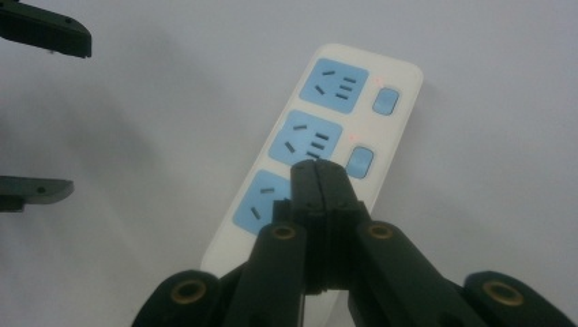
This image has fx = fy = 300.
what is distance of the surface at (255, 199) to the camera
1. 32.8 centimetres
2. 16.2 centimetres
2. 16.2 centimetres
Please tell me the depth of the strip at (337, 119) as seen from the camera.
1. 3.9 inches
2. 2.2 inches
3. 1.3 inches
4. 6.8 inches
4. 6.8 inches
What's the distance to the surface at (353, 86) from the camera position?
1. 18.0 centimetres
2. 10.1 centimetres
1. 18.0 centimetres
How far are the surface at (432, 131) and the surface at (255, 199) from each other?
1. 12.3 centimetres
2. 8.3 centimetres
1. 12.3 centimetres
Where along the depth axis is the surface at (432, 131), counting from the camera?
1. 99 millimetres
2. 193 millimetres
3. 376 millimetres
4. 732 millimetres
2. 193 millimetres
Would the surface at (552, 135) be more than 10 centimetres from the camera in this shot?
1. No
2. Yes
2. Yes
